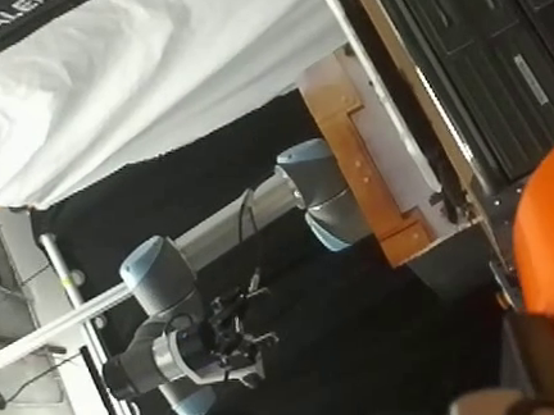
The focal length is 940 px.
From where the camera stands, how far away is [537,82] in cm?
141.5

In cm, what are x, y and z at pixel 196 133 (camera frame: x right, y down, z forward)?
(-23.0, -21.6, 284.3)

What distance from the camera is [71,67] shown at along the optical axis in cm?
237.1

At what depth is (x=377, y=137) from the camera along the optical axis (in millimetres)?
1953

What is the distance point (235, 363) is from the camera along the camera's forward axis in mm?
1536

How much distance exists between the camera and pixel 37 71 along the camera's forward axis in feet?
7.68

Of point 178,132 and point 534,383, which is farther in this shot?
point 178,132

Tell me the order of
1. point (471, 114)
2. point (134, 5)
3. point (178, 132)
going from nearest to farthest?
point (471, 114)
point (134, 5)
point (178, 132)

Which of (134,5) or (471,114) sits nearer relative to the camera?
(471,114)

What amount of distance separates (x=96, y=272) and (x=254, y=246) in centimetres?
95.1

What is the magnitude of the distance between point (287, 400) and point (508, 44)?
1473 millimetres

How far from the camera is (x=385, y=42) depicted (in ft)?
5.26

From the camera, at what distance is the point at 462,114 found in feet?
4.69

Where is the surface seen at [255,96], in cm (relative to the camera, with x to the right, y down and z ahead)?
(-5.6, -32.1, 278.7)

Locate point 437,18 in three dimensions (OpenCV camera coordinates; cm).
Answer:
(25.5, -29.7, 148.0)

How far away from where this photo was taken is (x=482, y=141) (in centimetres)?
141.3

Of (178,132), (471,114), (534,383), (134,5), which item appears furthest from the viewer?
(178,132)

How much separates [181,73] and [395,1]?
1144mm

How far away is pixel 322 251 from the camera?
89.66 inches

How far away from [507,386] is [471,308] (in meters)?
2.43

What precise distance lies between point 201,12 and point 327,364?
3.280 feet

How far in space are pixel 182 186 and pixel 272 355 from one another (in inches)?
56.17
